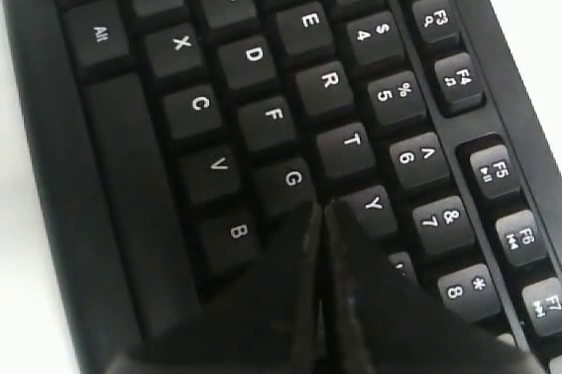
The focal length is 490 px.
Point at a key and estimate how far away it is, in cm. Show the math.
Position in the image: (468, 290)
Endpoints: (460, 270), (478, 320)
Size in the image = sqrt((478 - 460)**2 + (320 - 270)**2) = 53 px
Actual size ~ 1.3 cm
Depth = focal length * actual size / size in the image = 490 * 1.3 / 53 = 12.0 cm
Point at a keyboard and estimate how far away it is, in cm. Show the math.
Position in the image: (228, 67)
Endpoints: (31, 146), (547, 146)
Size in the image = 547 - 31 = 516 px
Actual size ~ 14.9 cm
Depth = focal length * actual size / size in the image = 490 * 14.9 / 516 = 14.1 cm
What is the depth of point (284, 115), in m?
0.139
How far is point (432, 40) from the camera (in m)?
0.143
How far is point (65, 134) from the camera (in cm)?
14.0
